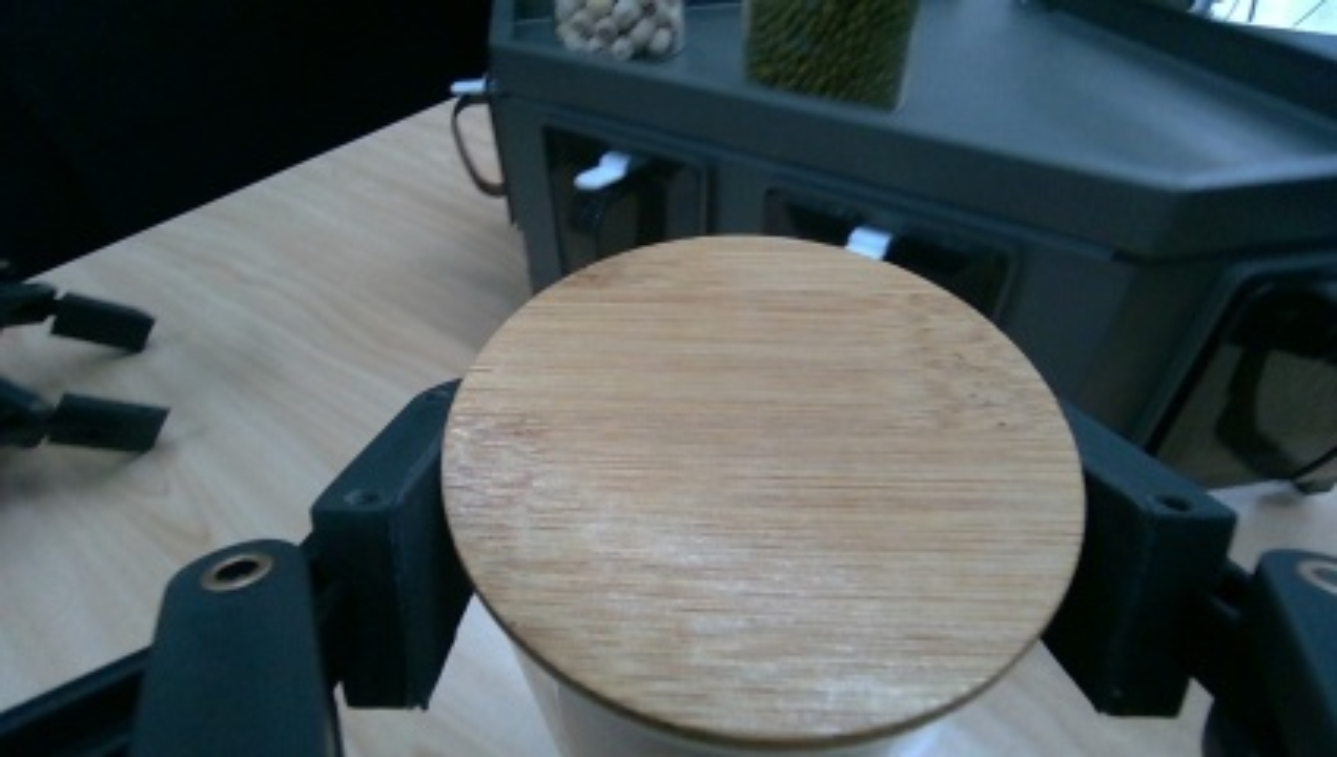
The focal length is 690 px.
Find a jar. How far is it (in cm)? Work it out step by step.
Pixel: (827, 45)
Edges: (745, 53), (906, 53)
Size in pixels = 906 − 745 = 161 px
Physical size ≈ 5.7 cm
Depth = focal length × physical size ÷ size in pixels = 690 × 5.7 ÷ 161 = 24.4 cm
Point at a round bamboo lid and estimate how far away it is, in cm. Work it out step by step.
Pixel: (764, 468)
Edges: (451, 414), (1075, 570)
Size in pixels = √((1075 − 451)² + (570 − 414)²) = 643 px
Physical size ≈ 6.4 cm
Depth = focal length × physical size ÷ size in pixels = 690 × 6.4 ÷ 643 = 6.9 cm
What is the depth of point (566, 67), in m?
0.266
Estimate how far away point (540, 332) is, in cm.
8.4
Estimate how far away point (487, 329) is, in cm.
38.2
